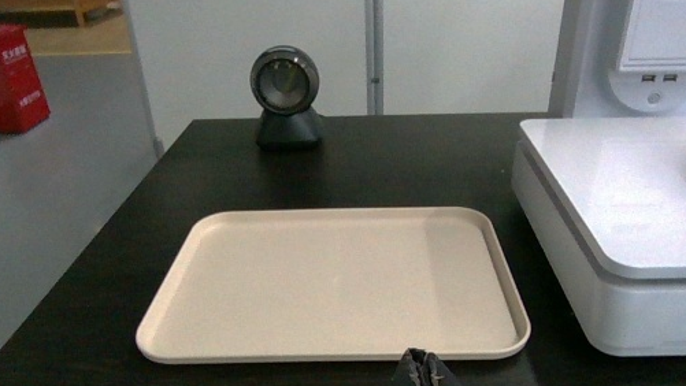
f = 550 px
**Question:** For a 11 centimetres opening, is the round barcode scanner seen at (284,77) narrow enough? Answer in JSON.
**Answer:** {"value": true}

